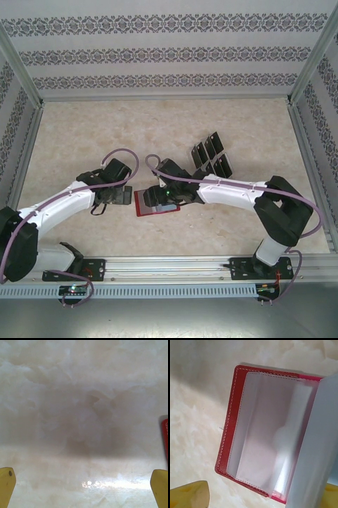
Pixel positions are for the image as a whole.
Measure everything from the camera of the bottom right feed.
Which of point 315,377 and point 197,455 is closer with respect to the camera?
point 315,377

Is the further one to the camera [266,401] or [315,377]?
[266,401]

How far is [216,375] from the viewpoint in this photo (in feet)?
0.567

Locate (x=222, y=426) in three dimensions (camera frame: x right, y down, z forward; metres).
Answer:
(-0.032, 0.002, 0.174)

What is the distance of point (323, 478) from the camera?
0.269 ft

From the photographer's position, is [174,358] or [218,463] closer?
[218,463]

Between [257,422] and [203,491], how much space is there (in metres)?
0.081

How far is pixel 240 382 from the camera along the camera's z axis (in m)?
0.160

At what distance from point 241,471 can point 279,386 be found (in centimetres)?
8.7

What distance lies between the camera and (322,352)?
0.410 feet

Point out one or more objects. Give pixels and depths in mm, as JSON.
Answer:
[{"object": "card holder", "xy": [226, 448], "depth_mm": 173}]

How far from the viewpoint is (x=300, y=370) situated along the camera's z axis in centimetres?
13.3

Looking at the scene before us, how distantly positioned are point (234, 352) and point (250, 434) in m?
0.078

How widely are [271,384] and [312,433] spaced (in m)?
0.055

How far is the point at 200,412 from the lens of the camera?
18.6cm

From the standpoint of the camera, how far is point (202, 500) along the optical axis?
85mm

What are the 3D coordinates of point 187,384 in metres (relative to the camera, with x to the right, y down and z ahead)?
(-0.074, -0.044, 0.193)

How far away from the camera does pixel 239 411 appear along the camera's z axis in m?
0.163
